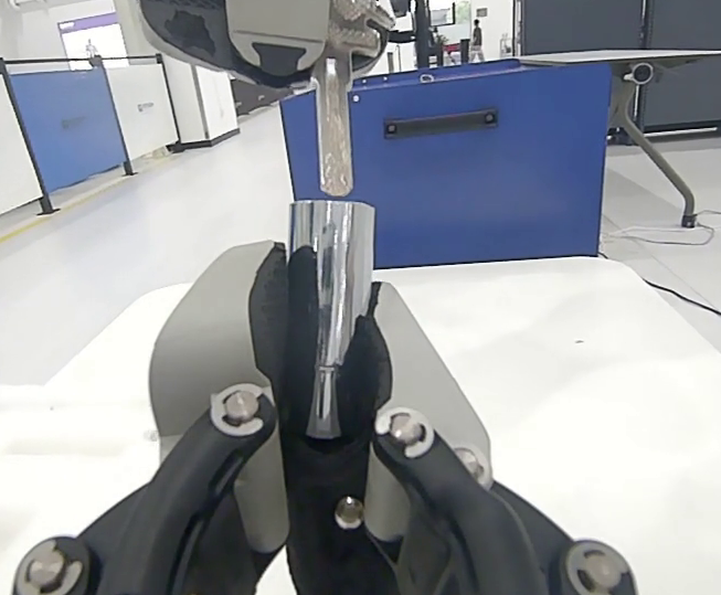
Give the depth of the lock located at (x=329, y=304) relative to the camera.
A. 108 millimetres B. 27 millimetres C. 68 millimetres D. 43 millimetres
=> A.
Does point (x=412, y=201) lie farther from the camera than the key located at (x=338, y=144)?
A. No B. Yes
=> B.
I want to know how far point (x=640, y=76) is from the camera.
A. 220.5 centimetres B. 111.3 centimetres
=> A.
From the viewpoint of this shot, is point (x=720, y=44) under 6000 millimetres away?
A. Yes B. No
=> A.
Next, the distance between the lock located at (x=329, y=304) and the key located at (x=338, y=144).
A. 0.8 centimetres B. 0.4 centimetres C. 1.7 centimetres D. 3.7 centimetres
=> D.
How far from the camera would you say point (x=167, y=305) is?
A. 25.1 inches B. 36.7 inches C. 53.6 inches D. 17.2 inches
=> A.
